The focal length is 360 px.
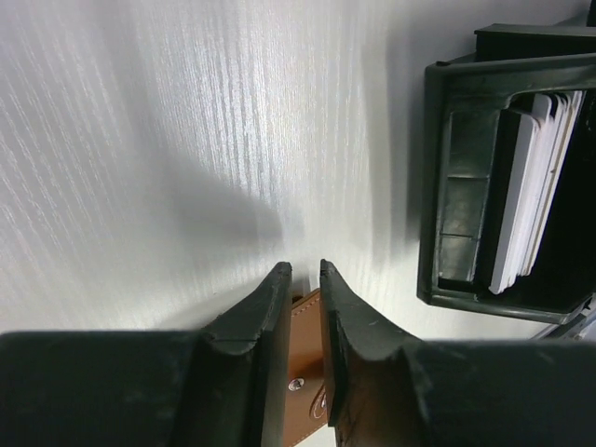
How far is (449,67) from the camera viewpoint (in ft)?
0.42

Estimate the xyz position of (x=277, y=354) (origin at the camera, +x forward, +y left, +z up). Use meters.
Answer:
(0.083, 0.006, -0.030)

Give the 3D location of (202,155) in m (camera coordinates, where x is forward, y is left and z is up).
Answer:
(0.124, 0.034, 0.024)

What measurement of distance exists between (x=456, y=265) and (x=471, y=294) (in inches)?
0.73

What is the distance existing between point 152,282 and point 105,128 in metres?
0.06

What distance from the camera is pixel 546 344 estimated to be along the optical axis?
0.108 ft

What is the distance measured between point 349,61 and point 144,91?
75 mm

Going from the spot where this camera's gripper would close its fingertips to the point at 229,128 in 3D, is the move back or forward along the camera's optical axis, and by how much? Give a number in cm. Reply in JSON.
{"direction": "back", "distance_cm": 2.5}

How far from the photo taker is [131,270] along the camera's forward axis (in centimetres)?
12.9

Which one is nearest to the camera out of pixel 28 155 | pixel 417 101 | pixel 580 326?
pixel 28 155

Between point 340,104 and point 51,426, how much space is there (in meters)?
0.14

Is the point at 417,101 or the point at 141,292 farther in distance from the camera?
the point at 417,101

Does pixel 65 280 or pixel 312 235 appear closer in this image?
pixel 65 280

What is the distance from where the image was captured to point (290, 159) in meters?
0.14

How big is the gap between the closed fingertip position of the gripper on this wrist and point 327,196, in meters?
0.04

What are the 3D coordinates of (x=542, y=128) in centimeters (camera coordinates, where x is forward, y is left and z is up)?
(12.8, -8.5, 3.4)

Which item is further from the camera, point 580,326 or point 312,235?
point 580,326

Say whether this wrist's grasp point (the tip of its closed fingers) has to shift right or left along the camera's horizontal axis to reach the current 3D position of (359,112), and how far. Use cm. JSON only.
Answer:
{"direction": "right", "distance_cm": 2.3}

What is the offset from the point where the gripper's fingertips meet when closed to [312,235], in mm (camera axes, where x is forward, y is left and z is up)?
(18, -3, 14)

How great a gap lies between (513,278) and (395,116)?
9.6 centimetres

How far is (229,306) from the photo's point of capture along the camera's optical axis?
6.32 inches

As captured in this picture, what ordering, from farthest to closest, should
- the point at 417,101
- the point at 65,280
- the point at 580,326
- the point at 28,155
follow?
the point at 580,326
the point at 417,101
the point at 65,280
the point at 28,155

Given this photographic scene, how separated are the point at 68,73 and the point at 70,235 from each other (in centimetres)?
4.8

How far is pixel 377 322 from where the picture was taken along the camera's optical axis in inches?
3.32

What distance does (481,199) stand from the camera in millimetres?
151

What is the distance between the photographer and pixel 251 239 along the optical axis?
0.15m

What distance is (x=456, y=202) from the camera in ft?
0.51
